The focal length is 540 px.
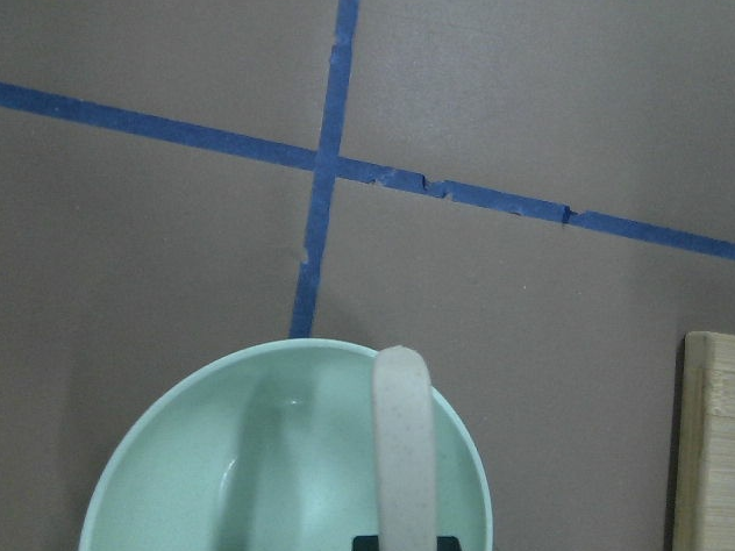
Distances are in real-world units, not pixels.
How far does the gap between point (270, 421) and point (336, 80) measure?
155 millimetres

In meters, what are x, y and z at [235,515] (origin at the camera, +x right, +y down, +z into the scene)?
(-0.053, 0.097, 0.217)

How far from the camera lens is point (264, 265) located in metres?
0.236

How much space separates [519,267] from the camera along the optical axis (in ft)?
0.875

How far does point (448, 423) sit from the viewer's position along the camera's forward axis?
197 millimetres

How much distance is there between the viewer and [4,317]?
21.0 centimetres

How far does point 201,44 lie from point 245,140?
0.046 metres

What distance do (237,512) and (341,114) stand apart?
0.178 metres

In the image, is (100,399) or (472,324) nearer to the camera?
(100,399)

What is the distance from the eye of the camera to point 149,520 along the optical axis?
0.190 metres

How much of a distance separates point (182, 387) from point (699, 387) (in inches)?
9.98

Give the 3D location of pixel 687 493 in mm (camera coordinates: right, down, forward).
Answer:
(162, 111, 272)

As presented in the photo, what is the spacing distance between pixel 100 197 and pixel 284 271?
8.1 centimetres

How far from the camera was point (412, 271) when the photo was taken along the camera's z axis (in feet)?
0.829

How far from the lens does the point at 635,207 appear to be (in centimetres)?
28.6

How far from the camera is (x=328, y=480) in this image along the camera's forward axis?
22.8cm

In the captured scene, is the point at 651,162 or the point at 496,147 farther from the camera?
the point at 651,162

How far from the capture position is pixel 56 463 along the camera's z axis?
210mm

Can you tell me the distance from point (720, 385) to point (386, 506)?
237 millimetres

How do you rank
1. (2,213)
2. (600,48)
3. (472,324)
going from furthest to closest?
(600,48) > (472,324) > (2,213)

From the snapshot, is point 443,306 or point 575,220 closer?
point 443,306

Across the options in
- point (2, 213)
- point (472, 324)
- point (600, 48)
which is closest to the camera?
point (2, 213)

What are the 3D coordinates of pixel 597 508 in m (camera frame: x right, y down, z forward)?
(0.113, 0.115, 0.265)
